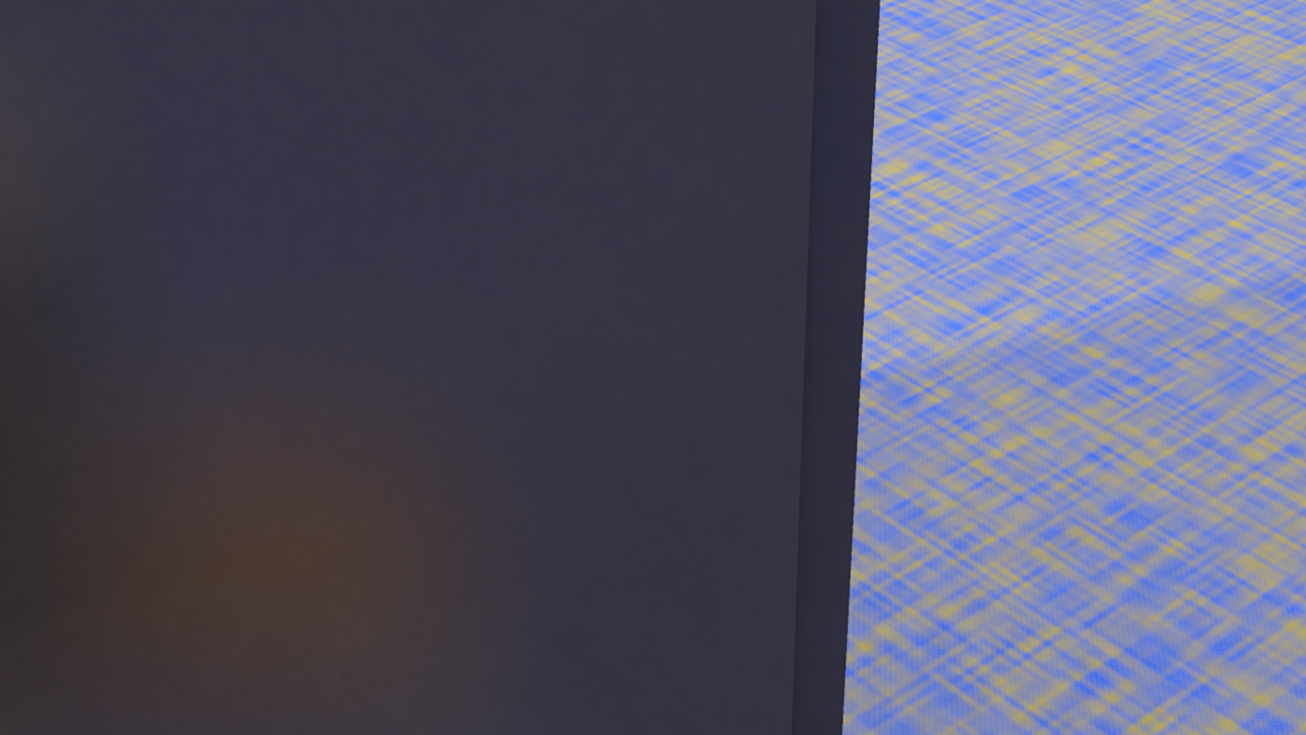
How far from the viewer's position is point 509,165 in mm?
251

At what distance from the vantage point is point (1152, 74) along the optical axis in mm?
1160

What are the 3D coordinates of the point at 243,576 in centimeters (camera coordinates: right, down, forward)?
(-5.4, 2.8, 28.8)

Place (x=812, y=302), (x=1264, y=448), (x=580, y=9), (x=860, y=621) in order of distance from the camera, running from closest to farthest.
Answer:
(x=580, y=9) < (x=812, y=302) < (x=860, y=621) < (x=1264, y=448)

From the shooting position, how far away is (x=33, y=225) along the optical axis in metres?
0.26

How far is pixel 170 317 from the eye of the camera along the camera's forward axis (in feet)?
0.87

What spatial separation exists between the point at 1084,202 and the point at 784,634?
79.2 centimetres

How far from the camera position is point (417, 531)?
0.28 m

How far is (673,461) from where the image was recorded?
10.73 inches

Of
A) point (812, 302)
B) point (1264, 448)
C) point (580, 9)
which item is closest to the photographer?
point (580, 9)

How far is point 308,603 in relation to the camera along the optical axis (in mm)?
290

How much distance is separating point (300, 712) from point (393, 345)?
6.4cm

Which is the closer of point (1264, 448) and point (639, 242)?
point (639, 242)

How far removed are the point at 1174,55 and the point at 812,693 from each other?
929mm

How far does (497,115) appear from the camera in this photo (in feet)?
0.81

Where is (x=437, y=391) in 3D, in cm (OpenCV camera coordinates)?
(-2.6, 0.3, 26.9)

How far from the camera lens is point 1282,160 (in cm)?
107.9

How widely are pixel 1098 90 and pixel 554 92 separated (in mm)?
939

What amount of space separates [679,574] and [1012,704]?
499mm

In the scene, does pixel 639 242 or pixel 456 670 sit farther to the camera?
pixel 456 670

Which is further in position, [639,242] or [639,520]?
[639,520]

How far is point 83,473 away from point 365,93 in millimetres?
69

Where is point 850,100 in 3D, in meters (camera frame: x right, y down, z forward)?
(0.023, -0.032, 0.259)
